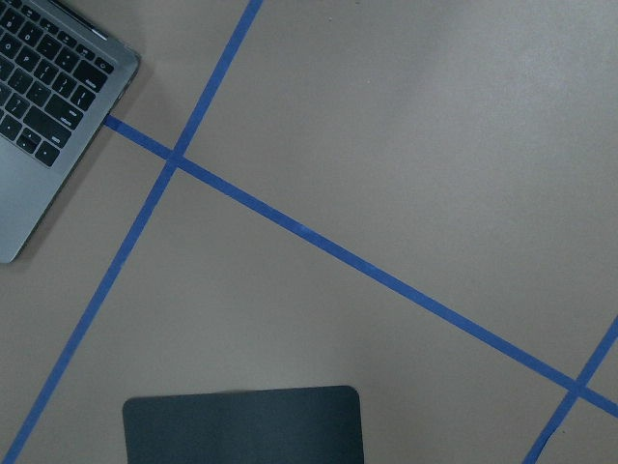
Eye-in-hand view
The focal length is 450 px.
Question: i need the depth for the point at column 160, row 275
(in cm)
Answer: 38.6

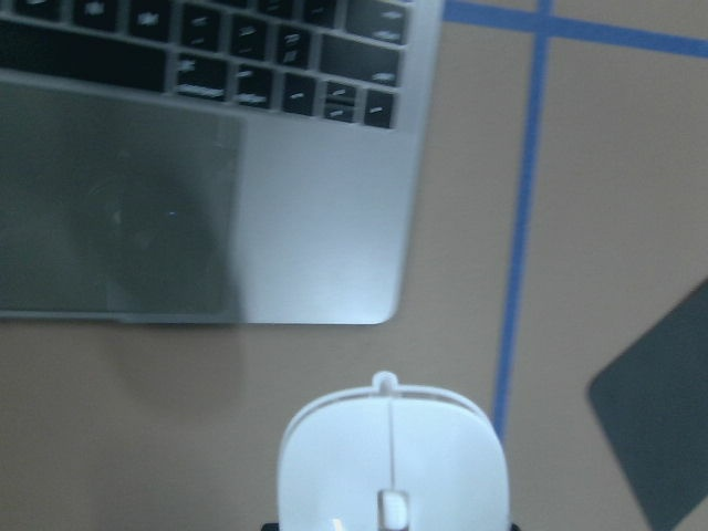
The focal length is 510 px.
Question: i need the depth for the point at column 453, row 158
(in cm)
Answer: 26.4

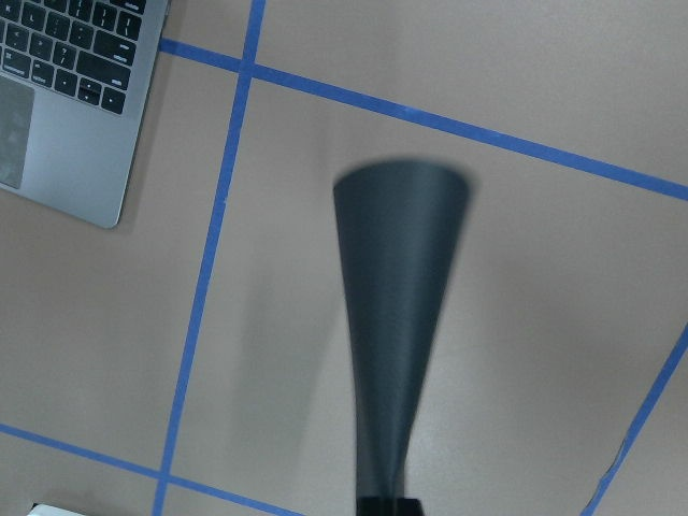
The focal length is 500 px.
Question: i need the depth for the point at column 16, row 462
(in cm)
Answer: 51.1

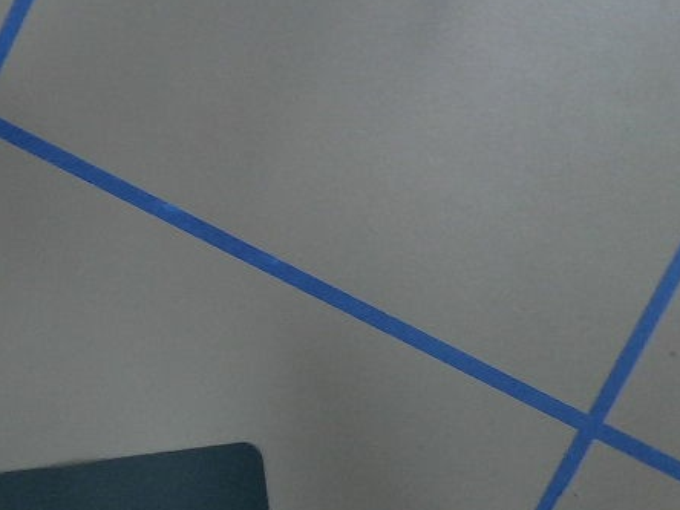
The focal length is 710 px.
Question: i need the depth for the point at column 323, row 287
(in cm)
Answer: 39.7

